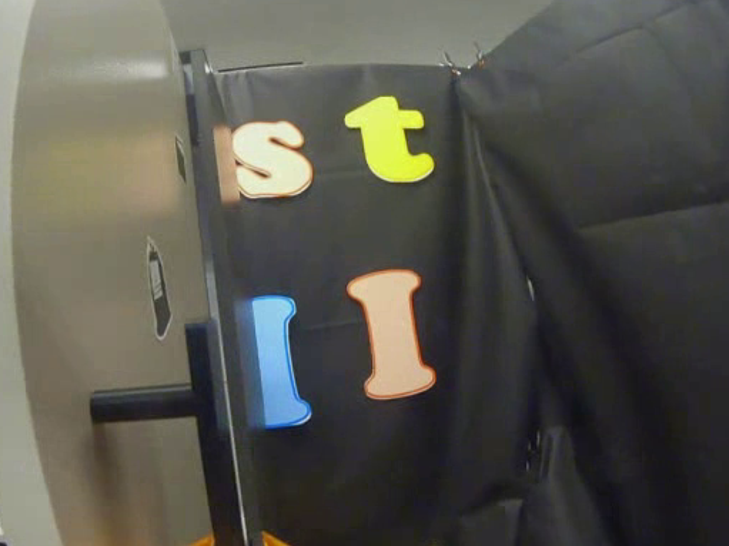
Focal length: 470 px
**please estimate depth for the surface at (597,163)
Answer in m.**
0.766

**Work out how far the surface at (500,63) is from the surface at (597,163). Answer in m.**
0.453

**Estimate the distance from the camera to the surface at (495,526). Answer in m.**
0.866

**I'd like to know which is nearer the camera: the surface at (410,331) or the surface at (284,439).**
surface at (284,439)

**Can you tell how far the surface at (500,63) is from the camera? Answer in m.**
1.027

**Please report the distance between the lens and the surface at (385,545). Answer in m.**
0.857

